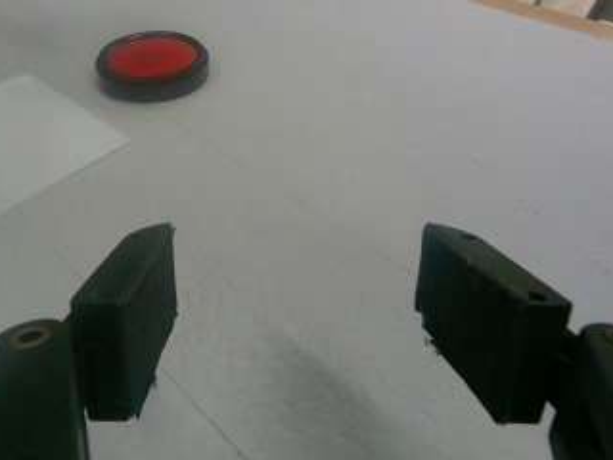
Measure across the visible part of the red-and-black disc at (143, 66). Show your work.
Actual size ≈ 6.6 cm
Opposite edges: (96, 66), (207, 66)
Size in pixels = 207 − 96 = 111 px
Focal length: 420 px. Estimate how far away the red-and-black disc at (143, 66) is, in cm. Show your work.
Distance from the camera = focal length × actual size / size in pixels = 420 × 6.6 / 111 = 25.0 cm
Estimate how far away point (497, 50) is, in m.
0.294
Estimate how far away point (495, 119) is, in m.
0.236
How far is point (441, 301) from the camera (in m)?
0.084
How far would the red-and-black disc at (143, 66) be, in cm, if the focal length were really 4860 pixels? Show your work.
Distance from the camera = focal length × actual size / size in pixels = 4860 × 6.6 / 111 = 289.0 cm
